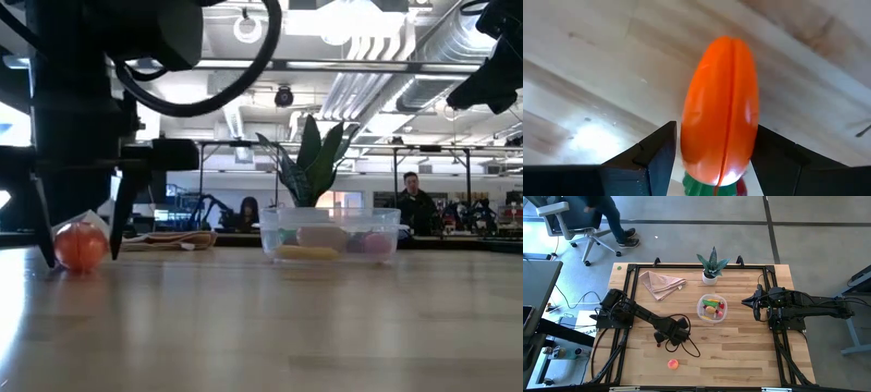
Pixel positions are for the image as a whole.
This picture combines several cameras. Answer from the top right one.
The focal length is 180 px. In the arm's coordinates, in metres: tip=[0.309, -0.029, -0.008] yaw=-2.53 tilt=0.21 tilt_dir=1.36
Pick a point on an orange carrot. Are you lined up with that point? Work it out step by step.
Orange carrot: at (721, 109)
Spot straight below the gripper: (714, 130)
Offset right in the image ≈ 0.003 m
Offset up in the image ≈ 0.029 m
Image right, in the arm's axes = (cos(yaw), sin(yaw)) = (cos(-2.53), sin(-2.53)) = (-0.819, -0.574)
Image up, in the arm's axes = (-sin(yaw), cos(yaw)) = (0.574, -0.819)
Move = offset right × image right + offset up × image up = 0.003 × (-0.819, -0.574) + 0.029 × (0.574, -0.819) = (0.014, -0.025) m
New position = tip + move = (0.309, -0.029) + (0.014, -0.025) = (0.323, -0.054) m
Distance to move = √(0.014² + (-0.025)²) = 0.029 m
Lined up (within 0.02 m)? 0.029 ≥ 0.02, so no
